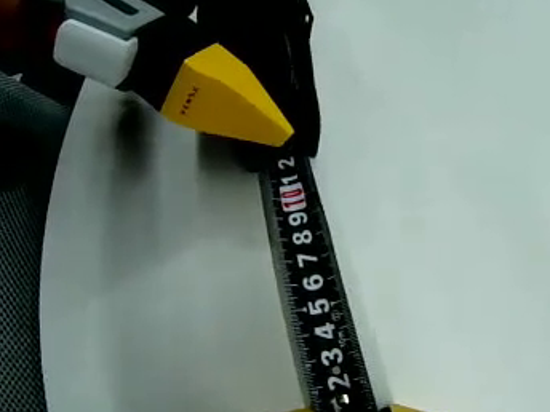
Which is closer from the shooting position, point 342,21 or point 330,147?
point 330,147

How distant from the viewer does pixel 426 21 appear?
0.683 feet

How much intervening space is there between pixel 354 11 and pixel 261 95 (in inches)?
6.33

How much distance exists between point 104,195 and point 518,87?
0.269 metres

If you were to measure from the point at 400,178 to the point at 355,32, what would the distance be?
123 mm

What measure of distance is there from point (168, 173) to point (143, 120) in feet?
0.187

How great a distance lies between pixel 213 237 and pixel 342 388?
9.3 cm

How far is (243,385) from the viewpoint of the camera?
128 mm

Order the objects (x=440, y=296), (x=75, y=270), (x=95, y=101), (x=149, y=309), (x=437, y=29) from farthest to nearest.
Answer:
(x=95, y=101)
(x=437, y=29)
(x=75, y=270)
(x=149, y=309)
(x=440, y=296)

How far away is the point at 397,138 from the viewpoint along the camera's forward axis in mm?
165

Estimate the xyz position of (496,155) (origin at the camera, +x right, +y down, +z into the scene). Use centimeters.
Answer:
(11.3, -3.0, 14.9)

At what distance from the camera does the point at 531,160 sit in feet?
0.469

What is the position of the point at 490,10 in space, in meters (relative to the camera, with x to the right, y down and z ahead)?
(0.167, -0.175, 0.210)

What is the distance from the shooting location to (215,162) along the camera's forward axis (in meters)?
0.183

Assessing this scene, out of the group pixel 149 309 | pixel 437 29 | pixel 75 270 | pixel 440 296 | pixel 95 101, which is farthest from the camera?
pixel 95 101

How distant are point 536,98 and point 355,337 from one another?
18.8 cm

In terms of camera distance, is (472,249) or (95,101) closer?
(472,249)

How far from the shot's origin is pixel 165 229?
0.171 m

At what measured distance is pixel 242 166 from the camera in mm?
175

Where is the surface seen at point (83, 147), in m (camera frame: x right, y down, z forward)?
(-0.143, -0.045, 0.221)

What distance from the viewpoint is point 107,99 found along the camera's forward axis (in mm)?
240

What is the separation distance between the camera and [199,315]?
14.6 cm
